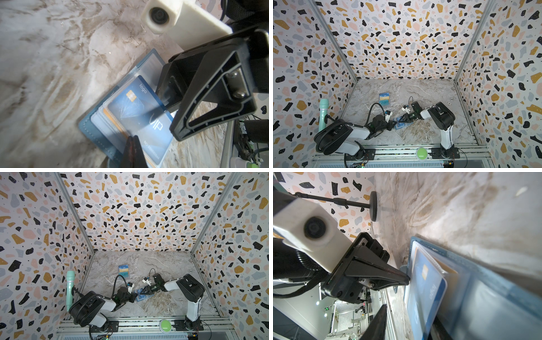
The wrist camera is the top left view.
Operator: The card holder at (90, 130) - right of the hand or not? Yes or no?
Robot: no
